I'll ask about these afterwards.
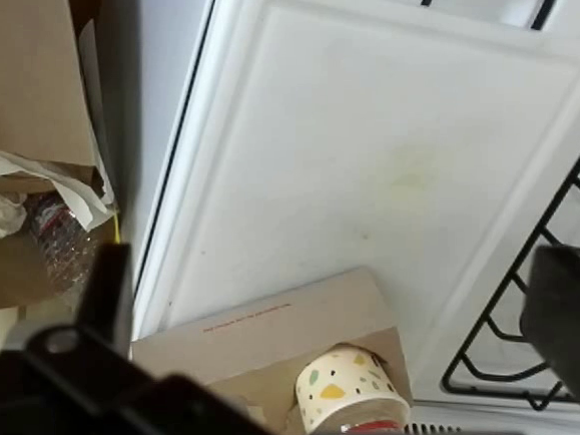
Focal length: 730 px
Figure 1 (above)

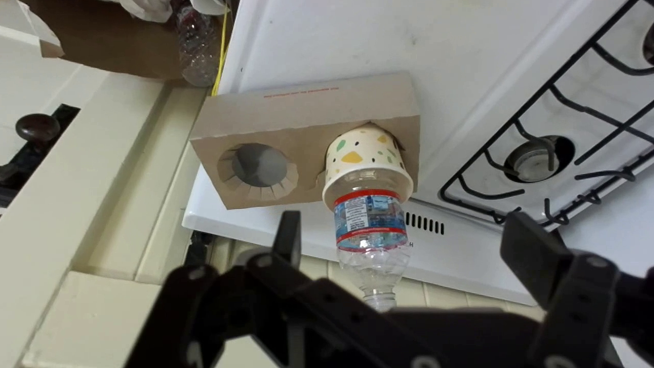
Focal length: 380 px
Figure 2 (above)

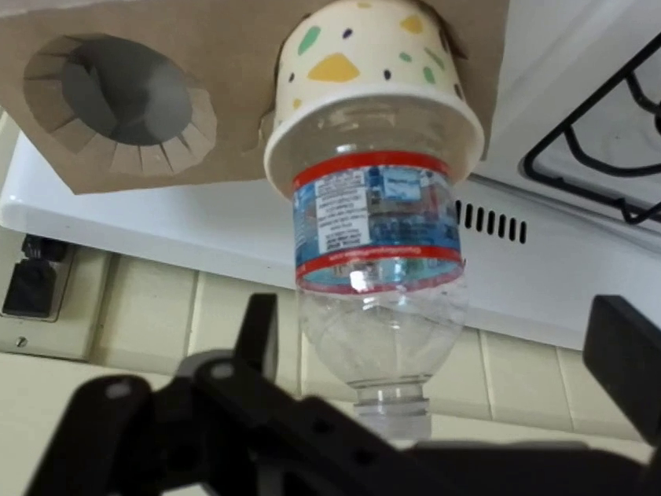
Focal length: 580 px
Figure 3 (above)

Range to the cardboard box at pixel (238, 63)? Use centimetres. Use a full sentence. The camera sees the cardboard box at pixel (238, 63) at a depth of 24 centimetres.
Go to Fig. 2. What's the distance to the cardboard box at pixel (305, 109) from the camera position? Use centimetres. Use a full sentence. The camera is separated from the cardboard box at pixel (305, 109) by 36 centimetres.
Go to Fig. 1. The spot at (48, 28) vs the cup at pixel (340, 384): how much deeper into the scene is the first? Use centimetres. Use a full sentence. Behind the cup at pixel (340, 384), at a greater camera distance, sits the spot at (48, 28), by 13 centimetres.
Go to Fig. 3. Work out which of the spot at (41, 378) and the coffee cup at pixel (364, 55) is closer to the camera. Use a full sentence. Comparing the spot at (41, 378) and the coffee cup at pixel (364, 55), the smaller distance from the camera belongs to the coffee cup at pixel (364, 55).
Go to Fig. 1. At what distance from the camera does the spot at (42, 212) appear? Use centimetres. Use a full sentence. The spot at (42, 212) is at a depth of 82 centimetres.
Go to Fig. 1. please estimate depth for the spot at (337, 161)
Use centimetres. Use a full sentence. The spot at (337, 161) is at a depth of 57 centimetres.
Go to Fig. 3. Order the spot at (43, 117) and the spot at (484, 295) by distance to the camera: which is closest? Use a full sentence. Between the spot at (43, 117) and the spot at (484, 295), the one closer to the camera is the spot at (43, 117).
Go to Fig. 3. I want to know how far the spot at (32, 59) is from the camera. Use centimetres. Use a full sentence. The spot at (32, 59) appears at a camera distance of 23 centimetres.
